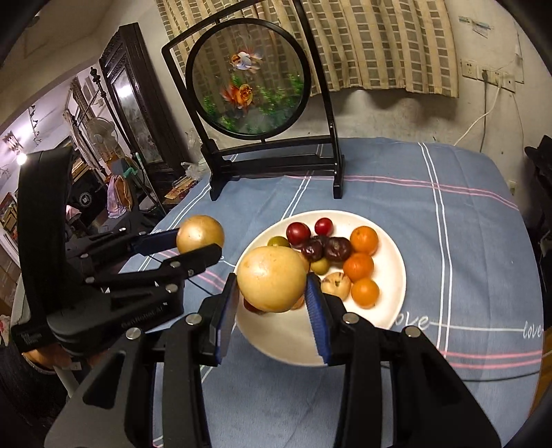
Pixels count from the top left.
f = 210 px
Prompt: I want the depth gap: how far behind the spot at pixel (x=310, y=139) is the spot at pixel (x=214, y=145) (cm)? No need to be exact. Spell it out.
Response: Twelve centimetres

